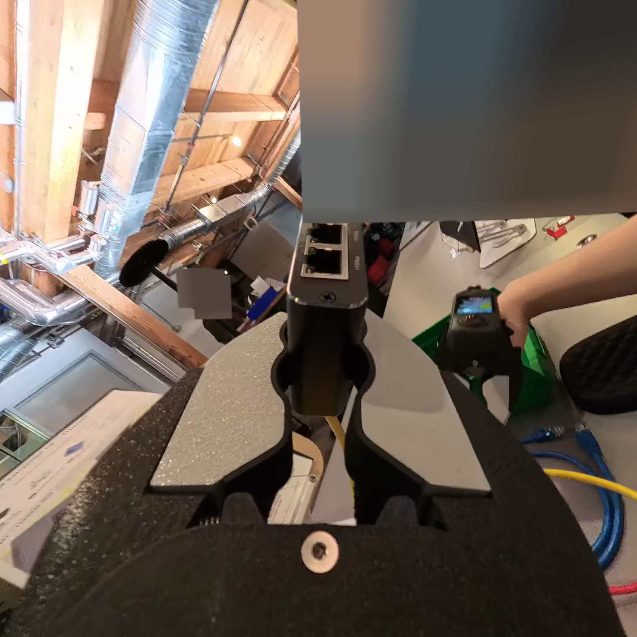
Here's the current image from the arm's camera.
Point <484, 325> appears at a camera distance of 27.1 cm.
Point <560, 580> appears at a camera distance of 4.7 cm.
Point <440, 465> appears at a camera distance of 6.5 cm.
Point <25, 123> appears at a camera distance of 218.4 cm.
